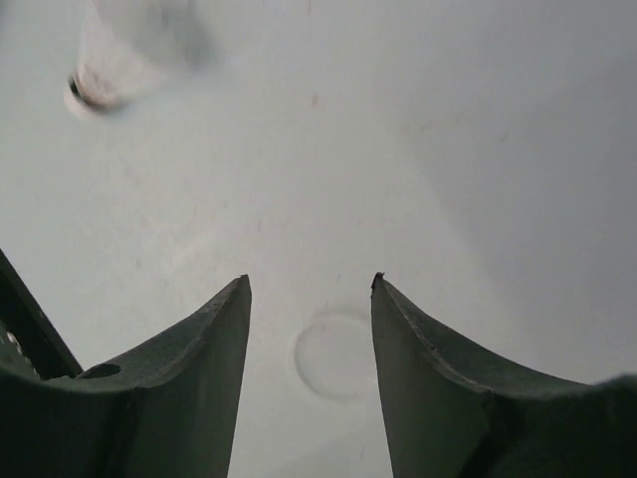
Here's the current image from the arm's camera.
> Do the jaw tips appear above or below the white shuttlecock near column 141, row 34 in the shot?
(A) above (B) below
(B)
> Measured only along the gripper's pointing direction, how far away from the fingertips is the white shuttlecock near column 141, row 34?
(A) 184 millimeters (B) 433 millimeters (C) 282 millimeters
(A)
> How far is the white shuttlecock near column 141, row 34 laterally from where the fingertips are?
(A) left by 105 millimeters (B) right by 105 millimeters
(A)
